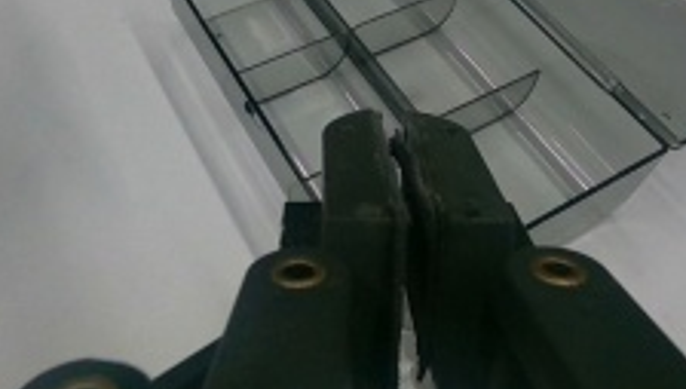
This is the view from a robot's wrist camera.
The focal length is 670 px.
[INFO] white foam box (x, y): Not in view.
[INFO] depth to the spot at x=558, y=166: 282 mm.
